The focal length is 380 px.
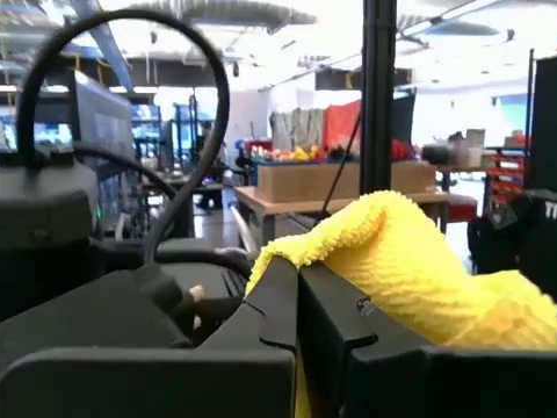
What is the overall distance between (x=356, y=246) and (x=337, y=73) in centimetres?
555.0

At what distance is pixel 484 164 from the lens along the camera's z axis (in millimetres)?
3780

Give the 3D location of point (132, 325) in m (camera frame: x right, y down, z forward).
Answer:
(-0.047, 0.038, 0.118)

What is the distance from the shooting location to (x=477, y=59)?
16.388ft

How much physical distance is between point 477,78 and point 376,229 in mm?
5830

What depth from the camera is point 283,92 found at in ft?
17.603

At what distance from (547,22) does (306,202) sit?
16.138 feet

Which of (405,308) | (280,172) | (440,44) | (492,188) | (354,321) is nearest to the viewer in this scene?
(354,321)

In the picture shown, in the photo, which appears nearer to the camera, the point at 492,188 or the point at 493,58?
the point at 492,188

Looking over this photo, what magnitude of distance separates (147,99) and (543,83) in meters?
4.503

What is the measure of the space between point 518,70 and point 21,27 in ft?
21.112

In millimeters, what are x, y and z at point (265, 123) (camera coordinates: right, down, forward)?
(-198, -1220, 5392)

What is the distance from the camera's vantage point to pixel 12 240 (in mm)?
140

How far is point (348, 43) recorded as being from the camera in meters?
5.048

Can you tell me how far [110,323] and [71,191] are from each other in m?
0.065

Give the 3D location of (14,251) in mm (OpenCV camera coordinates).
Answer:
(-105, 17, 143)

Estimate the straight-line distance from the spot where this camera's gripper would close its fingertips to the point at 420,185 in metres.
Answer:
2.411

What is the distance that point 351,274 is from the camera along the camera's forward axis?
0.321 ft

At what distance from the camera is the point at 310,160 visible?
2.363 m

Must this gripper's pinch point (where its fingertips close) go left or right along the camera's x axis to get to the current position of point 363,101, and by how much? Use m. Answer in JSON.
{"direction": "right", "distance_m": 0.109}

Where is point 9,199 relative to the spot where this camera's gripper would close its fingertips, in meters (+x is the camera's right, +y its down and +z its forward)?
(-0.108, -0.024, 0.028)

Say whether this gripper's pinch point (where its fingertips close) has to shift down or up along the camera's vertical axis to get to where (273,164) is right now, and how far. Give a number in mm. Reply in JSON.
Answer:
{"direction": "up", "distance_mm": 282}

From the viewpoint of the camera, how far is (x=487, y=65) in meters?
5.007

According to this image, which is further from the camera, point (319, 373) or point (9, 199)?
point (9, 199)

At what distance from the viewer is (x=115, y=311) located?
12.2 centimetres

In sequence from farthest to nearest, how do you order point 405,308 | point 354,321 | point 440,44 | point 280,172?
point 440,44
point 280,172
point 405,308
point 354,321

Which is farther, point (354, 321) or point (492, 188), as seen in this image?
point (492, 188)
